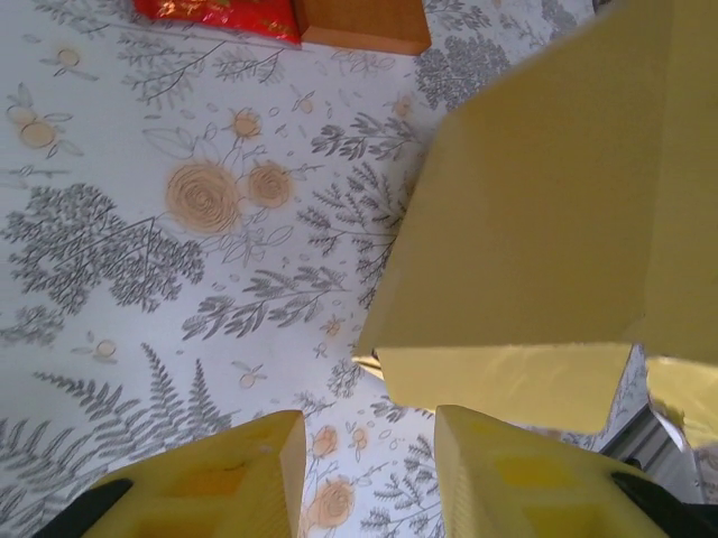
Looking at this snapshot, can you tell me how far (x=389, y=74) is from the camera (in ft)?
1.122

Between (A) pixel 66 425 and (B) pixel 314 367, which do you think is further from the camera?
(B) pixel 314 367

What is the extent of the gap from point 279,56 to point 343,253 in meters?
0.135

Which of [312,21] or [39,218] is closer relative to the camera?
[39,218]

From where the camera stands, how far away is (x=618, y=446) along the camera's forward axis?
1.682 feet

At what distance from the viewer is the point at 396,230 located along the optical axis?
32.7cm

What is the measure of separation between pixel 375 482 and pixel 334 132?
239 millimetres

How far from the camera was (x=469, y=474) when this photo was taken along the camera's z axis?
6.4 centimetres

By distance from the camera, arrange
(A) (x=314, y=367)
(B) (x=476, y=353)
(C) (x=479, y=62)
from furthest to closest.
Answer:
1. (C) (x=479, y=62)
2. (A) (x=314, y=367)
3. (B) (x=476, y=353)

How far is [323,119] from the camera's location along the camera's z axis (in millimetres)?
298

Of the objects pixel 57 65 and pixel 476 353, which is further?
pixel 57 65

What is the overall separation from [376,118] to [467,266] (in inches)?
6.51

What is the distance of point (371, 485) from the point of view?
11.31 inches

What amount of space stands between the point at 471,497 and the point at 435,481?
29.0 cm

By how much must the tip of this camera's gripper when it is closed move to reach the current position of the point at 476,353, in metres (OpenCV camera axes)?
(0.046, 0.001, 0.091)

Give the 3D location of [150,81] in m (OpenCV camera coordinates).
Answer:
(-0.113, -0.100, 0.230)

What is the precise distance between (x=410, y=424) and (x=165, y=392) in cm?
17.2

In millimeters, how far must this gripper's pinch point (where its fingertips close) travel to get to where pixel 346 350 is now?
195

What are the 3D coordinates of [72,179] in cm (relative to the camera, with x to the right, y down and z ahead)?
(-13.6, -4.2, 20.3)

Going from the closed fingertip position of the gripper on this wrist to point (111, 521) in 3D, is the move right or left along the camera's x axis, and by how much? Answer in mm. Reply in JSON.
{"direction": "left", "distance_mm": 34}

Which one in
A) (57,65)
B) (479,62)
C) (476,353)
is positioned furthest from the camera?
(479,62)

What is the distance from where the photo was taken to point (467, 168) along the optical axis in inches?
10.28

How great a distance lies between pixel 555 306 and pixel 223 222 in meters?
0.177

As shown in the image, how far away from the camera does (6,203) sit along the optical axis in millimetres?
187

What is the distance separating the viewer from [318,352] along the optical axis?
0.274 metres

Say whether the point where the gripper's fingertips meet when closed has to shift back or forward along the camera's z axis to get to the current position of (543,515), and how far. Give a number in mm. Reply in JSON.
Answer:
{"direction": "back", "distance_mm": 36}

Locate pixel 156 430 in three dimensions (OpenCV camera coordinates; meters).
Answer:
(-0.101, 0.079, 0.213)
